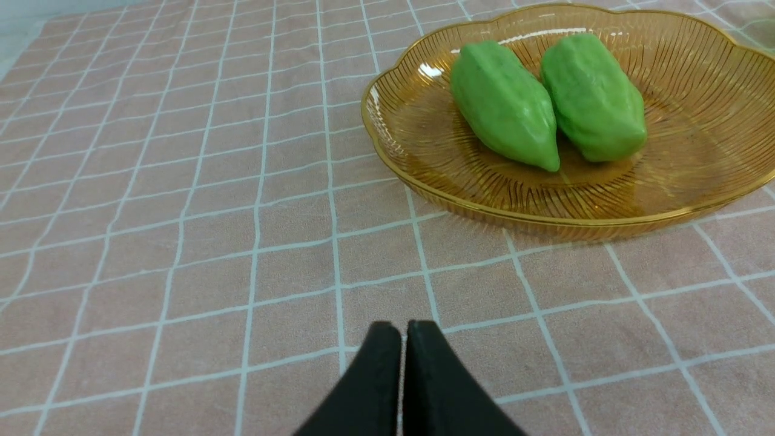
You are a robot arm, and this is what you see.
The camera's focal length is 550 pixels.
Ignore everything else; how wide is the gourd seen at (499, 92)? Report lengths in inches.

1.8 inches

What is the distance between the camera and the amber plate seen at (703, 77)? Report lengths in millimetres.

338 millimetres

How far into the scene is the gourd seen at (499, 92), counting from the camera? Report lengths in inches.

12.3 inches

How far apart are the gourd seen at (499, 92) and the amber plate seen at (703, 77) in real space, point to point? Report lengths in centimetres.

13.4 centimetres

